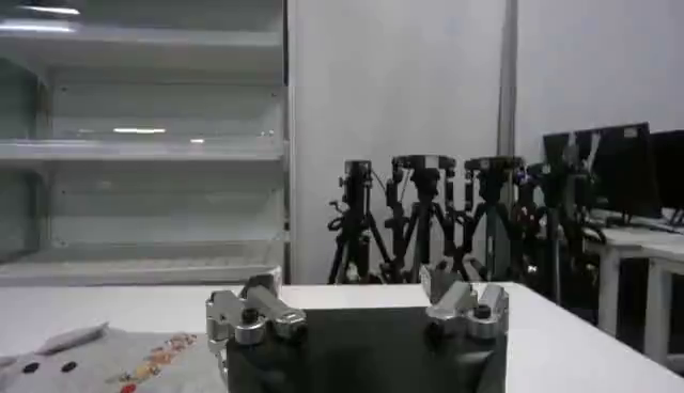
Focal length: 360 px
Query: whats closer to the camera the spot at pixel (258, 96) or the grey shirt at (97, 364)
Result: The grey shirt at (97, 364)
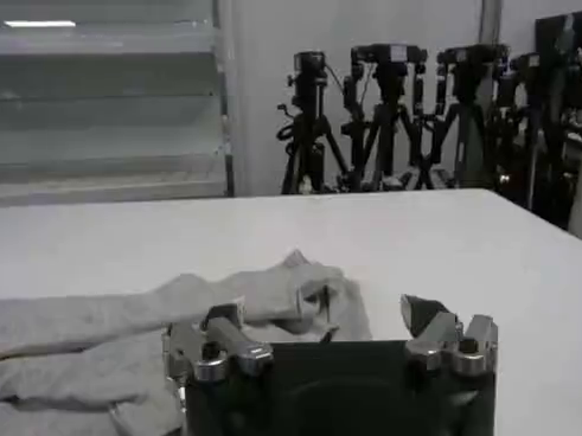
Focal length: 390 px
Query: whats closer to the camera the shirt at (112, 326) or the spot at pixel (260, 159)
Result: The shirt at (112, 326)
